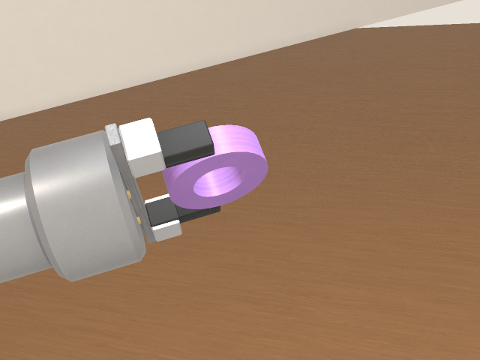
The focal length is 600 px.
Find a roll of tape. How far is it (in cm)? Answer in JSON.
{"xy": [220, 181], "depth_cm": 37.3}
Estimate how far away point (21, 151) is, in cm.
313.2
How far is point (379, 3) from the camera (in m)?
4.39
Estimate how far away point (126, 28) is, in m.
3.72
